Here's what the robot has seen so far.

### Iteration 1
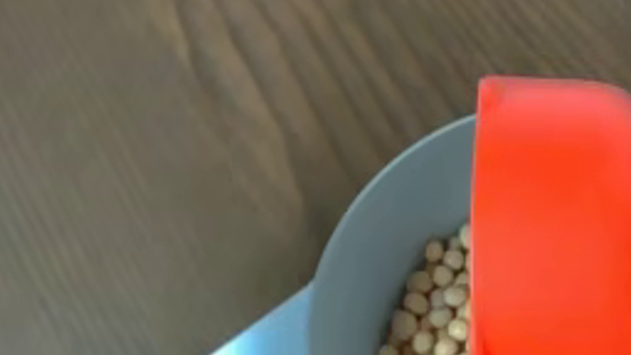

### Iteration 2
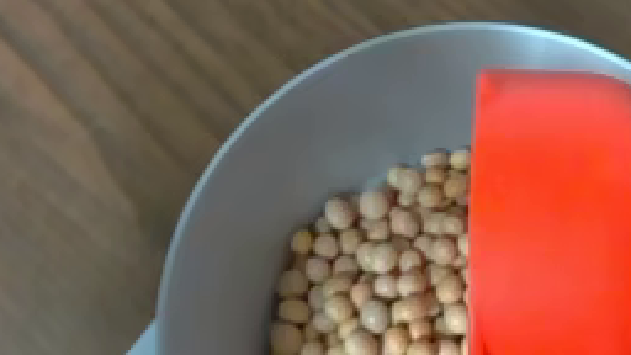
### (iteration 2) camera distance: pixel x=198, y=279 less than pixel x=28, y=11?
Yes.


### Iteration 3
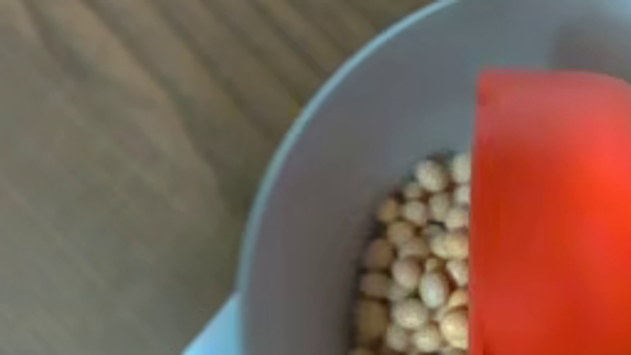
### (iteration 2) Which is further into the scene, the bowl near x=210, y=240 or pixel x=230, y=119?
pixel x=230, y=119

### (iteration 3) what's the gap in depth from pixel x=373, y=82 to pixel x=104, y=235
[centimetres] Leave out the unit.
10.3

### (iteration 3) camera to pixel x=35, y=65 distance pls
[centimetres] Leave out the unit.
28.8

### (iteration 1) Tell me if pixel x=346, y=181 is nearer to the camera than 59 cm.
Yes.

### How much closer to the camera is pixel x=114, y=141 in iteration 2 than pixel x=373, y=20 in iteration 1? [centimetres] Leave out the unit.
6.1

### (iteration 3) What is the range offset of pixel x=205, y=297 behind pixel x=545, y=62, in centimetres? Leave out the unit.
8.2

